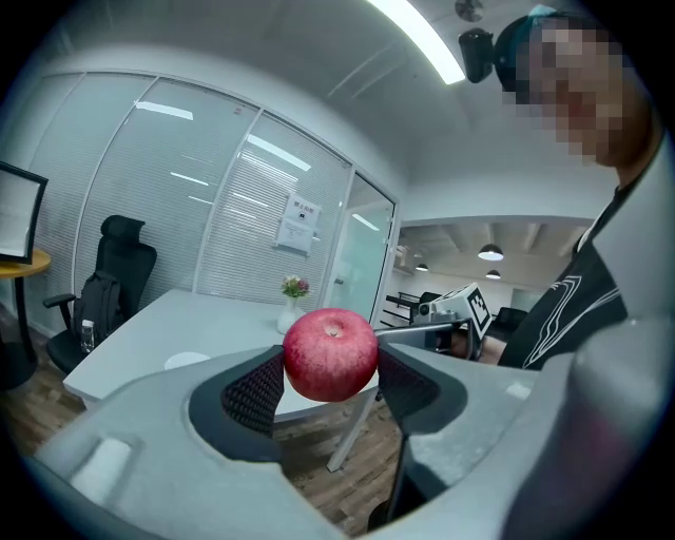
quick check: the point at (x=214, y=240) or the apple closer to cam? -> The apple
